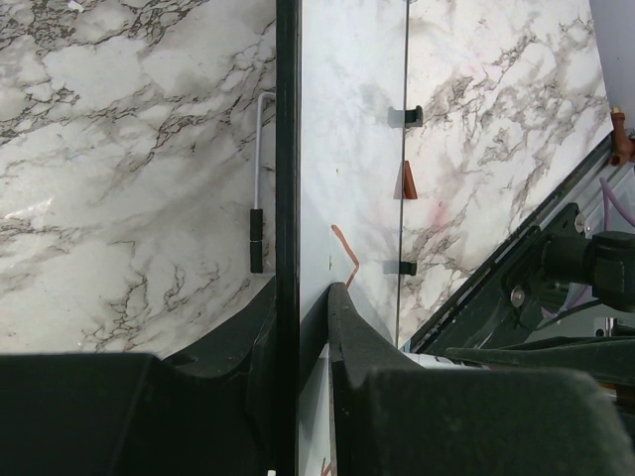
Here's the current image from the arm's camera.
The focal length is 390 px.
### The surface at 302,180 — depth? Report lengths in cm. Tell me briefly.
It's 10.5 cm away.

### From where the camera is, is the surface at 284,294 the more distant one compared to the surface at 230,245? (Y/N)
N.

### What depth does the camera see the surface at 123,141 at? Report lengths in cm. Tell me briefly.
27.2 cm or so.

